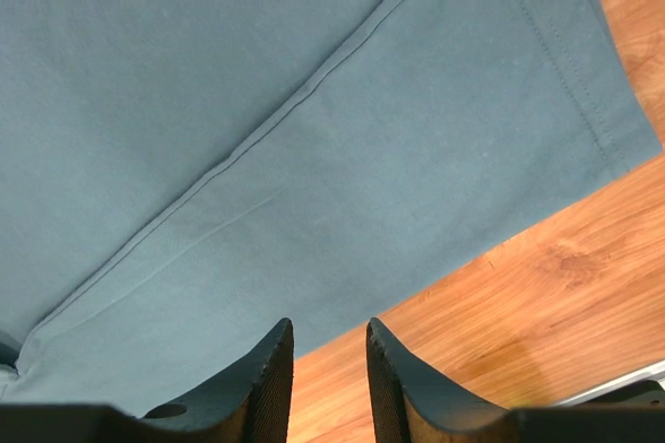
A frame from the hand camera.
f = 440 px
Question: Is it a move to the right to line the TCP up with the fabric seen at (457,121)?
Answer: Yes

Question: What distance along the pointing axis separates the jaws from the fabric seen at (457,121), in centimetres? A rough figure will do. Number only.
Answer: 12

